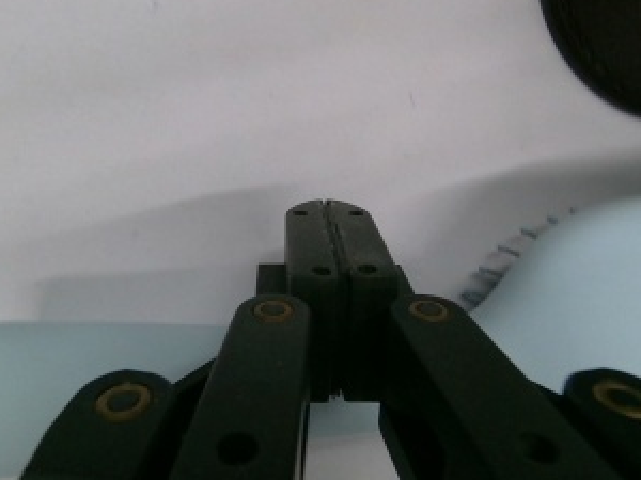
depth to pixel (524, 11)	139 mm
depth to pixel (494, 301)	99 mm
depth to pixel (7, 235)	108 mm
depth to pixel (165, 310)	115 mm
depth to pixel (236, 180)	120 mm
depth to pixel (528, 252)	102 mm
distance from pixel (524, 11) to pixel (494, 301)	92 mm
